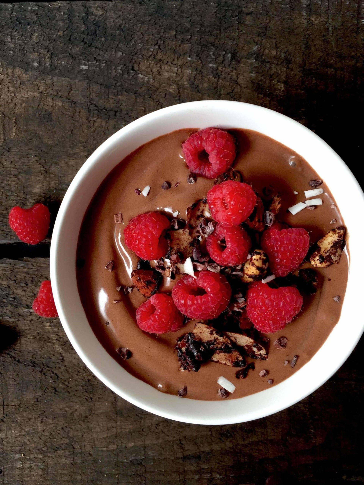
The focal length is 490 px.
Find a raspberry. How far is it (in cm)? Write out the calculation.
Position in the image: (202, 295)
Edges: (172, 298), (231, 291)
Span in pixels = √((231 - 172)² + (298 - 291)²) = 59 px
Actual span ≈ 2.1 cm
Depth = focal length · actual span / span in pixels = 490 · 2.1 / 59 = 17.4 cm
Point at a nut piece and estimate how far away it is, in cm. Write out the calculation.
Position in the image: (218, 345)
Edges: (194, 325), (243, 366)
Span in pixels = √((243 - 194)² + (366 - 325)²) = 64 px
Actual span ≈ 2.4 cm
Depth = focal length · actual span / span in pixels = 490 · 2.4 / 64 = 18.4 cm
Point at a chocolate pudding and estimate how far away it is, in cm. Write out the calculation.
Position in the image: (177, 198)
Edges: (78, 247), (346, 280)
Span in pixels = √((346 - 78)² + (280 - 247)²) = 270 px
Actual span ≈ 10.4 cm
Depth = focal length · actual span / span in pixels = 490 · 10.4 / 270 = 18.9 cm
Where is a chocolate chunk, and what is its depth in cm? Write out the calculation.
Position in the image: (191, 353)
Edges: (184, 336), (199, 369)
Span in pixels = √((199 - 184)² + (369 - 336)²) = 36 px
Actual span ≈ 1.4 cm
Depth = focal length · actual span / span in pixels = 490 · 1.4 / 36 = 19.1 cm
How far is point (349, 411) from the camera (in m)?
0.22
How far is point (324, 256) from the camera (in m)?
0.18
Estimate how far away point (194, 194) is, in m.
0.18
